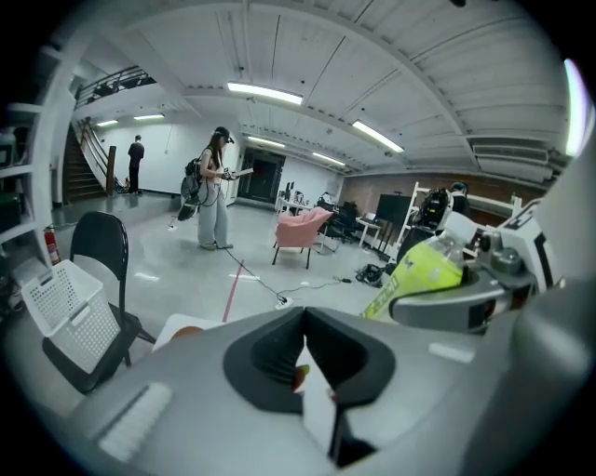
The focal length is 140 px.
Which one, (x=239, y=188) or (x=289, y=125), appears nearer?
(x=289, y=125)

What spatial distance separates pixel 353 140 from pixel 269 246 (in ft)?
11.799

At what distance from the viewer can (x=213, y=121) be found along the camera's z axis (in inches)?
111.02

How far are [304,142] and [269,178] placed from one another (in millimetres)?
1953

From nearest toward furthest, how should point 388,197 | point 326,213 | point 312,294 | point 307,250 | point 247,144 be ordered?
point 312,294, point 326,213, point 307,250, point 388,197, point 247,144

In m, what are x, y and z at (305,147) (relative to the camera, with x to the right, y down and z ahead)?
(0.111, -3.113, 4.314)

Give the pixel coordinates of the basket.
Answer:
(64, 306)

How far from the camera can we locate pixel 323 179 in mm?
5437

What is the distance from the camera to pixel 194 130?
2.747 meters

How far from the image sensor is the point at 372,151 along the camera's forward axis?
352.9 cm

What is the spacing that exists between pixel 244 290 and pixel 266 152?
5.493 m

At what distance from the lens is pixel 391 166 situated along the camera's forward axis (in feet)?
12.575

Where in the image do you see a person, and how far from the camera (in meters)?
(214, 191), 1.504 meters

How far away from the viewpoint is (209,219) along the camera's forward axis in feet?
5.197

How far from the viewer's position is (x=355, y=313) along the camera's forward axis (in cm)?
127.2

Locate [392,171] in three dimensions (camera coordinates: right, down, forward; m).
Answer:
(2.798, -2.082, 3.704)

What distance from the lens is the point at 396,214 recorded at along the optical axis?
3182mm

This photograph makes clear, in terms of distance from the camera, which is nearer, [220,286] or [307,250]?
[220,286]

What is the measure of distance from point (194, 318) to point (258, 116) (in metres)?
4.499
